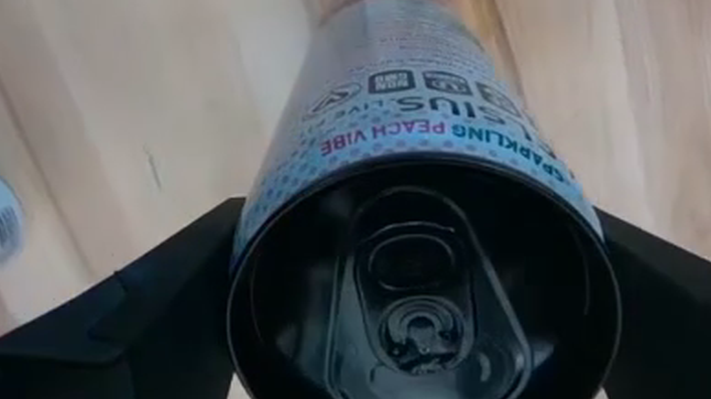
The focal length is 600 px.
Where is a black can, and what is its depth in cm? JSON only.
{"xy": [424, 310], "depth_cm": 8.8}
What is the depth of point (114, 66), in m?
0.252
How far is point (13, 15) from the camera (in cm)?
25.0
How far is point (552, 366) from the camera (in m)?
0.086
